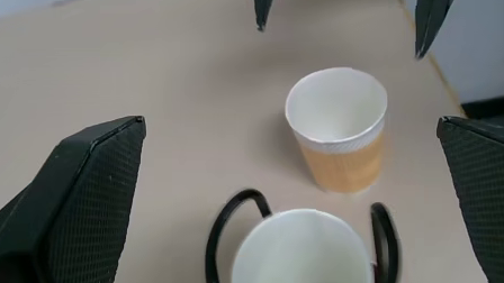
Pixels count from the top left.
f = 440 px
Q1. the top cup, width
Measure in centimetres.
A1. approx. 6.3 cm

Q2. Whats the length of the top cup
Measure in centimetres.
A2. approx. 9.5 cm

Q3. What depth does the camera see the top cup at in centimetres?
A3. approx. 33.7 cm

